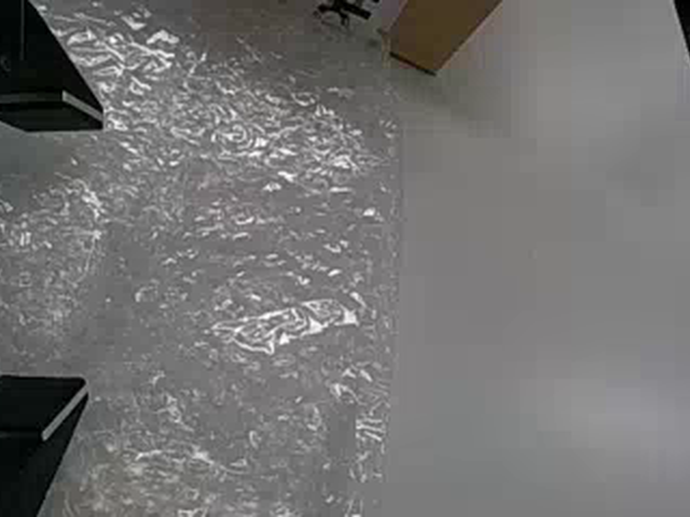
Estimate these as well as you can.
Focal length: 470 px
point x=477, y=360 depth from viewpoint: 233 mm
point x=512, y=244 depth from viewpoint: 276 mm
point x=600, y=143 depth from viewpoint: 357 mm
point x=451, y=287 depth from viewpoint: 242 mm
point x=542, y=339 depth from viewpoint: 259 mm
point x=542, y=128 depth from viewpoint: 332 mm
